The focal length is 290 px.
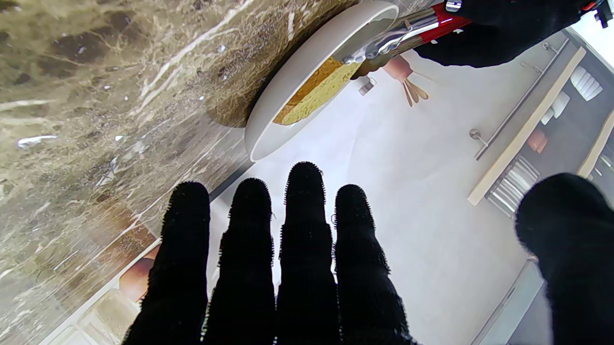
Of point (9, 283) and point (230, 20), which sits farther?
point (9, 283)

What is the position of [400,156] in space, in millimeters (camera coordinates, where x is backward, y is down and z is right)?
(-713, -41, 234)

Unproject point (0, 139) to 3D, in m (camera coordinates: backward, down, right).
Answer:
(-0.118, -0.014, -0.128)

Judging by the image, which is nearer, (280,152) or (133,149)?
(133,149)

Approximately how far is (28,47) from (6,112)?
0.106 ft

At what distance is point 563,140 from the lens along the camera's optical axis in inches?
31.05

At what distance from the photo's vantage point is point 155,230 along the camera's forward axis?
440 millimetres

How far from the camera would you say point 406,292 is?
63.7 centimetres

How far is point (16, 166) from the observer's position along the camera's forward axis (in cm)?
13.5

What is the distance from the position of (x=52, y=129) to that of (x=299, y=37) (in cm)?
20.8

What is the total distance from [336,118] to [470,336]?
590 millimetres

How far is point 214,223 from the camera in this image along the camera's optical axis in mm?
609

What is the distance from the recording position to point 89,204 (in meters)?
0.218

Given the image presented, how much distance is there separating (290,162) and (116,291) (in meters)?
0.433

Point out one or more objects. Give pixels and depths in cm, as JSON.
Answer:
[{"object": "plate", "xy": [286, 94], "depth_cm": 26.9}]

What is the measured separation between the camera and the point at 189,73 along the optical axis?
0.597 feet

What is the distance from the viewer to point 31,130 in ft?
0.413

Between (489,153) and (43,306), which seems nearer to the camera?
(43,306)
